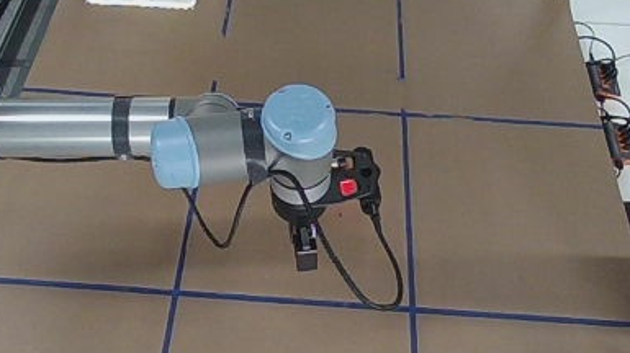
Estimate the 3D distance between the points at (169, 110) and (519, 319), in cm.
67.9
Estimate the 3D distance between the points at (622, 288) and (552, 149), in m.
0.286
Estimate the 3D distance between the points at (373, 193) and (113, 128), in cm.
32.7
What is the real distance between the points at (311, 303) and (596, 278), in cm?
49.3
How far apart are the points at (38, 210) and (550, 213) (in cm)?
94.3
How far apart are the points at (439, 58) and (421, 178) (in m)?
0.319
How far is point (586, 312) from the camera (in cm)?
100.5
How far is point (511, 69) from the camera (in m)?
1.311
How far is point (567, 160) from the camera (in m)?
1.178
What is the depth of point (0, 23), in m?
2.400
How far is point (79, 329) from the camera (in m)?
0.989
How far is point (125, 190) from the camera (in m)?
1.137
